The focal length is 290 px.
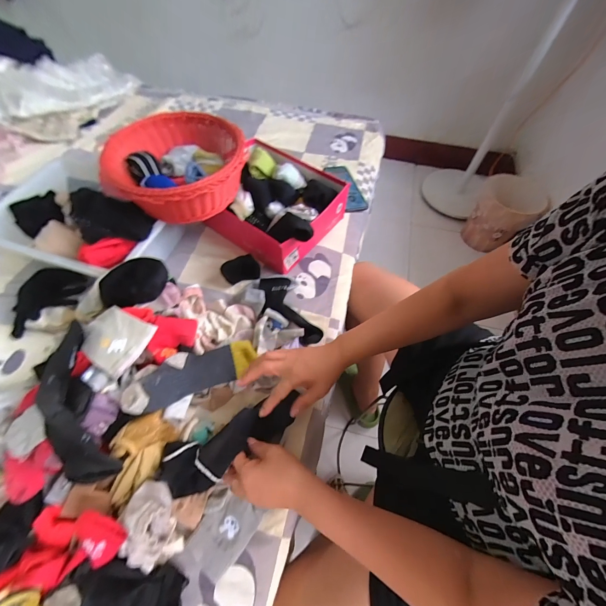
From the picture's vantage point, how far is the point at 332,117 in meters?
1.033

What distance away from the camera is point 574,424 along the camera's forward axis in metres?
0.216

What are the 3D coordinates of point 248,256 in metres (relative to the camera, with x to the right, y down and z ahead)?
(-0.121, -0.102, 0.629)

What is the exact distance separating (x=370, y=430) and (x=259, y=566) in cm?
57.4

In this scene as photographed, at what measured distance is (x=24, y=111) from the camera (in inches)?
32.58

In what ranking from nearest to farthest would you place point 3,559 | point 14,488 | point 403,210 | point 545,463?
1. point 545,463
2. point 3,559
3. point 14,488
4. point 403,210

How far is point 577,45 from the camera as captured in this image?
100.7 centimetres

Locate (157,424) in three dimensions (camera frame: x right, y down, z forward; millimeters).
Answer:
(-216, 181, 425)

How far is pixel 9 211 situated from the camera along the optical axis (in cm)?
61.7

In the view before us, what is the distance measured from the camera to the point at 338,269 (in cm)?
67.7

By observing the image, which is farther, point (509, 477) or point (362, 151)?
point (362, 151)

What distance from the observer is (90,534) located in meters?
0.347

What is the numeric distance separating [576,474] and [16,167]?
1.308 metres

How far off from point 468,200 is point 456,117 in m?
0.384

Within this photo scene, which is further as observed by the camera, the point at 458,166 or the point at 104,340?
the point at 458,166

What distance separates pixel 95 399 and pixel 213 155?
532 mm

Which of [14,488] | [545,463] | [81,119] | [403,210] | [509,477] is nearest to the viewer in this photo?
[545,463]

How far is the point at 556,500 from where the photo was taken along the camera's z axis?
0.638 ft

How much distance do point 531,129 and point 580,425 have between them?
1.583 metres

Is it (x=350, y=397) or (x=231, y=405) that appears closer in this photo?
(x=231, y=405)

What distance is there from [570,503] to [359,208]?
70.3 centimetres

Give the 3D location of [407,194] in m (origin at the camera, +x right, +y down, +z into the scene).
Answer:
(0.630, -0.655, 1.731)

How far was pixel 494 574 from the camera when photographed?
287 millimetres
